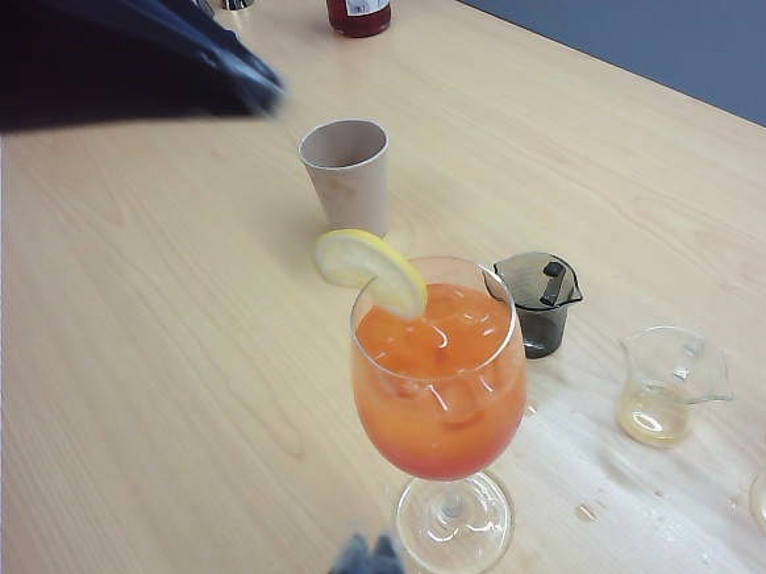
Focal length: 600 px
Distance, please: fingertips to the slice. Answer in cm. Digits only.
15.0
